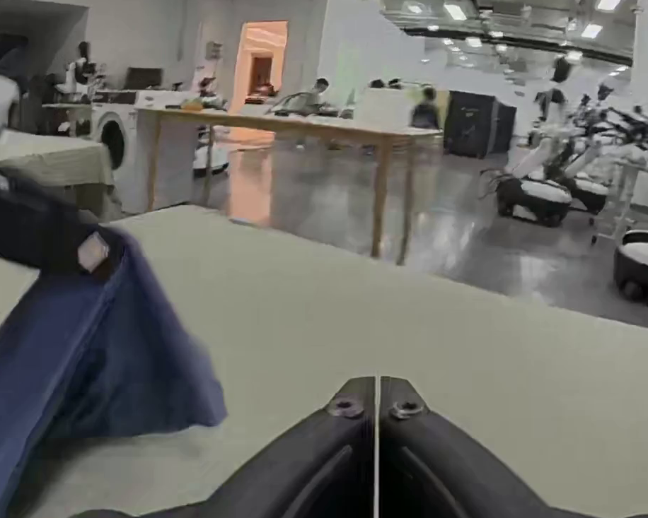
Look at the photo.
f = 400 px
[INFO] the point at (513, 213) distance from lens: 3.37 metres
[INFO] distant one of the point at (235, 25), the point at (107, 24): The point at (235, 25)
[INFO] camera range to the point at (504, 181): 3.30 metres
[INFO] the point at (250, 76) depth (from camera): 7.34 metres
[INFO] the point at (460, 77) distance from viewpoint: 7.25 metres
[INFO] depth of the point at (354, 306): 0.79 metres
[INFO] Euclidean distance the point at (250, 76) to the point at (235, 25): 1.13 metres
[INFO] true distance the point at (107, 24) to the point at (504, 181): 6.91 metres
